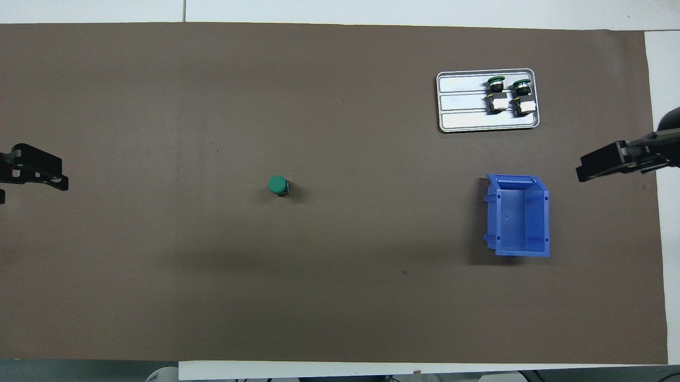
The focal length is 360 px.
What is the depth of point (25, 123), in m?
0.871
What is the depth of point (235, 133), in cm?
87.1
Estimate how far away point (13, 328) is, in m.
0.816
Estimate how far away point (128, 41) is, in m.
0.882
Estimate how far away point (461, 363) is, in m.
0.819
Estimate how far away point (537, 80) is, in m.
0.877
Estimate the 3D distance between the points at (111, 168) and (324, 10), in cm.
63.1
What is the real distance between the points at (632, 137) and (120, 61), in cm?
124.4
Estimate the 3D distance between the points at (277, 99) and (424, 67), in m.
0.364
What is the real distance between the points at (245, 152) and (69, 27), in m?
0.534
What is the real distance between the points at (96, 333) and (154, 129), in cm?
47.7
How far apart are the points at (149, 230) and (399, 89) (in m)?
0.674
